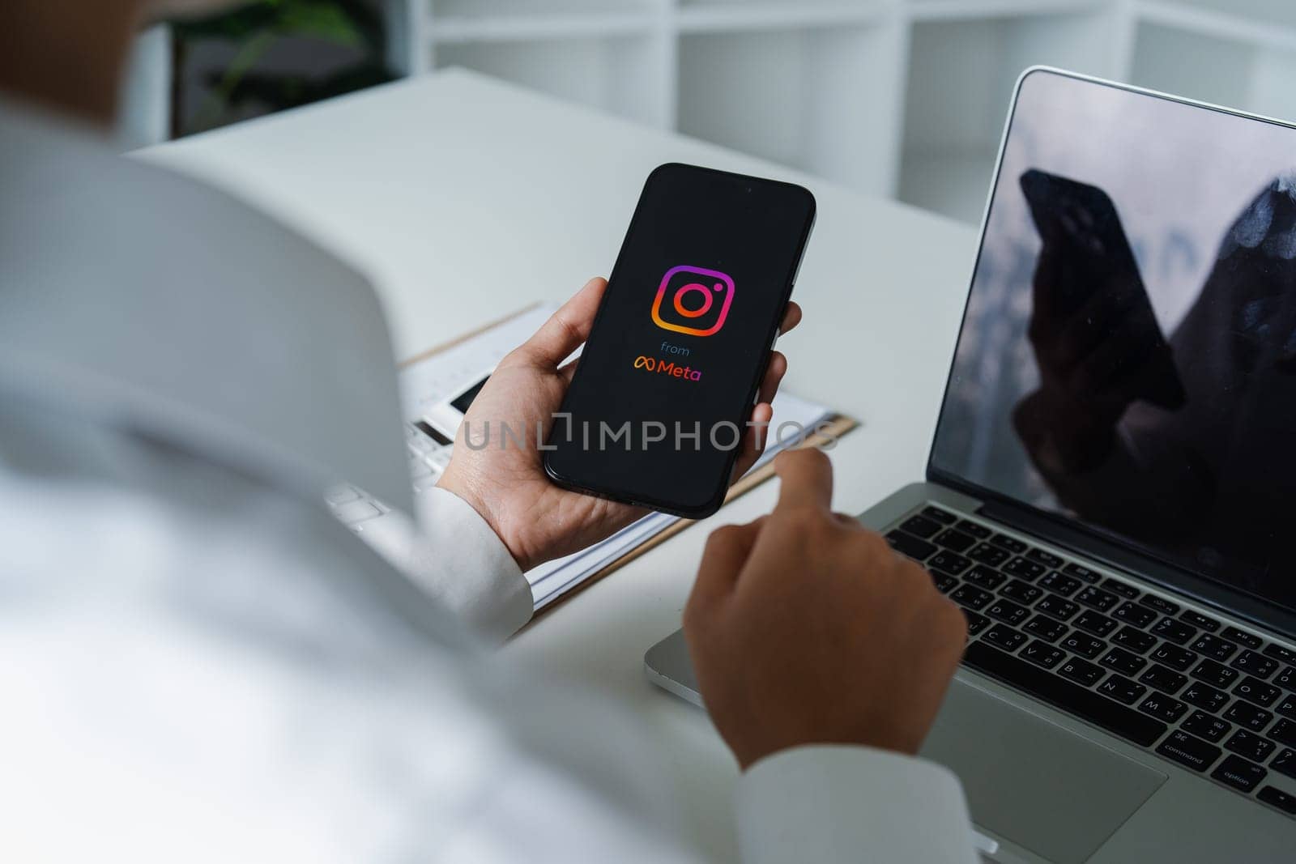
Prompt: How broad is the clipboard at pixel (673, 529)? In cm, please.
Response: about 20.7 centimeters

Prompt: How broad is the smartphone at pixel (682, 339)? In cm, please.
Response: about 7.6 centimeters

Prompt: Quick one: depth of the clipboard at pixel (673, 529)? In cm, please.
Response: about 83.7 centimeters

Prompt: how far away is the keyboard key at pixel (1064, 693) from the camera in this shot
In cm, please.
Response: about 72.7 centimeters

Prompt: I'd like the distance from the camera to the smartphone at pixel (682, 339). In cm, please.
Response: about 81.2 centimeters

